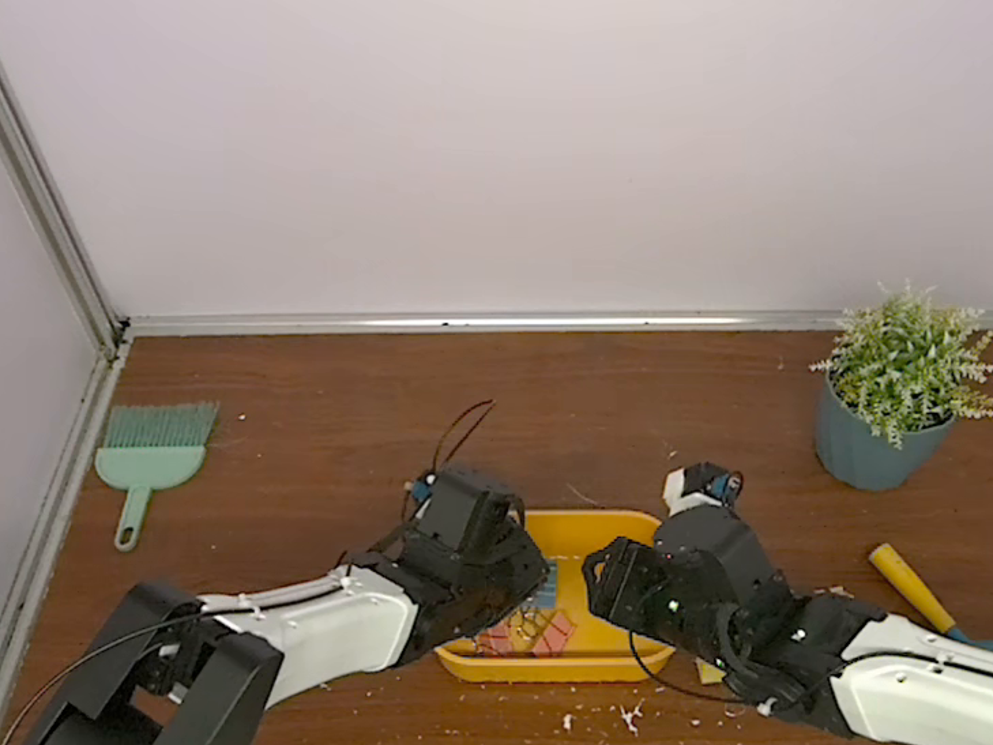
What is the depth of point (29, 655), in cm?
97.1
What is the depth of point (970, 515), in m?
1.070
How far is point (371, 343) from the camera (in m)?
1.254
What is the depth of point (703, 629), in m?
0.698
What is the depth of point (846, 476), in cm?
105.7
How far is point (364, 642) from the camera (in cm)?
64.2
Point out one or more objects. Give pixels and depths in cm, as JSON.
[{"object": "yellow blue handled tool", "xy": [886, 559], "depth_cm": 99.9}, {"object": "green plastic dustpan brush", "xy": [147, 447], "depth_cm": 112.2}, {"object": "potted green plant", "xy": [901, 371], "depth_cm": 95.7}]
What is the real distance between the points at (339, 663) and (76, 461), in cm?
69.1
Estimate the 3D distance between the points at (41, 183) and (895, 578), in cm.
100.1
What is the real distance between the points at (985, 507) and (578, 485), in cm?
44.2
